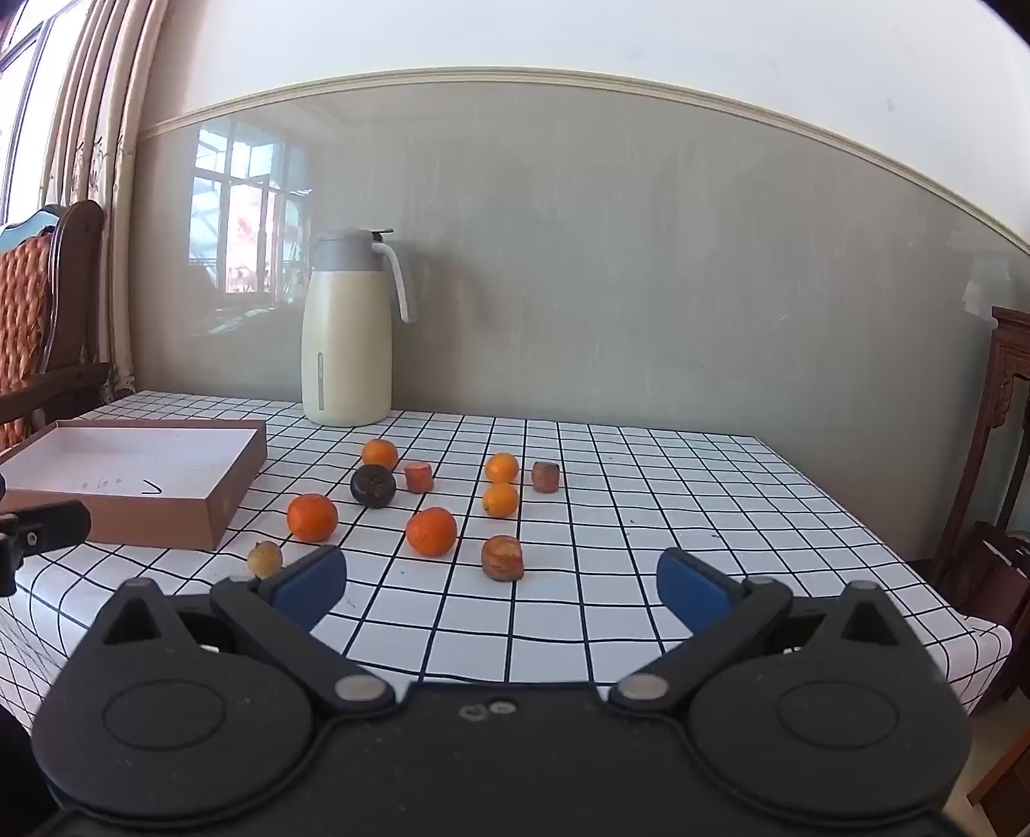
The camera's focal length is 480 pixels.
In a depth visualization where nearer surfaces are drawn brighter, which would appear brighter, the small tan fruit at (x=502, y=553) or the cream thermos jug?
the small tan fruit
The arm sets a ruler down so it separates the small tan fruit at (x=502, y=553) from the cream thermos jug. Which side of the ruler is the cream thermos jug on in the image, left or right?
left
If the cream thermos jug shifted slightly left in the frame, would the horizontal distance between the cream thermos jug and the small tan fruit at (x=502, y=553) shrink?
no
